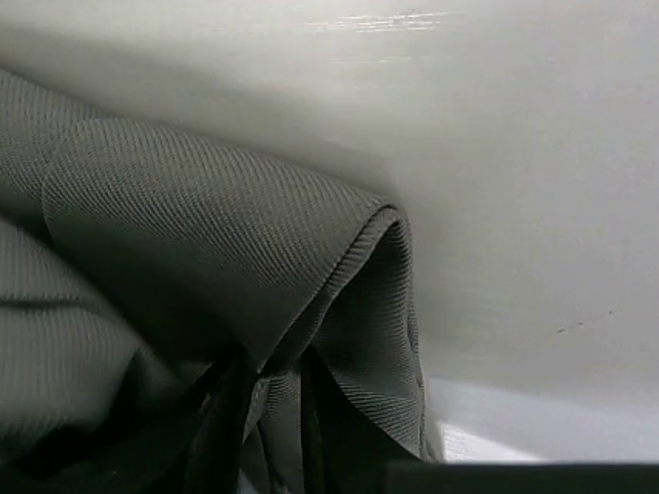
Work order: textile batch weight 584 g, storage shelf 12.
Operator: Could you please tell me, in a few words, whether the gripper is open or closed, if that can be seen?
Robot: Can't tell from this view
Operator: How far is the spot at 175,210 from me, looking through this camera?
Robot: 10.9 cm
Operator: What is the distance between the camera and the spot at 192,5?
Robot: 9.5 cm
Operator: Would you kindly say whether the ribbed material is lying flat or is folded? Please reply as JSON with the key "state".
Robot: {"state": "folded"}
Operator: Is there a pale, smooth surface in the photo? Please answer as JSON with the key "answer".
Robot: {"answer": "yes"}
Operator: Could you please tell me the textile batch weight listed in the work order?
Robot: The textile batch weight listed is 584 g.
